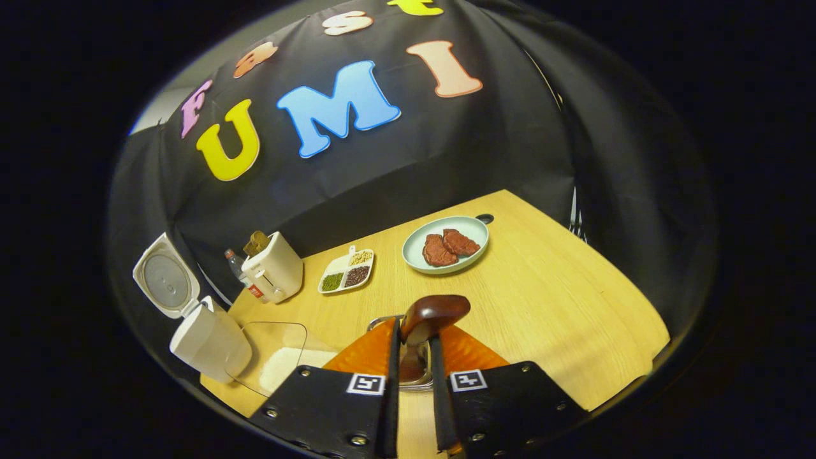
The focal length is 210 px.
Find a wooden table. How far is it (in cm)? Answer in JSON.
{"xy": [561, 306], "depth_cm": 21.0}
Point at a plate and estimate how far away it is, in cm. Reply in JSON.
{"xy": [414, 254], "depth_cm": 45.9}
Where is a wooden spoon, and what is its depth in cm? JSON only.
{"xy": [433, 311], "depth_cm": 8.6}
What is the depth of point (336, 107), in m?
0.479
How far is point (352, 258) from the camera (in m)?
0.553
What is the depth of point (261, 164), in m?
0.530
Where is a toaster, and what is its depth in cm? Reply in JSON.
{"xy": [275, 271], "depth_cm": 45.6}
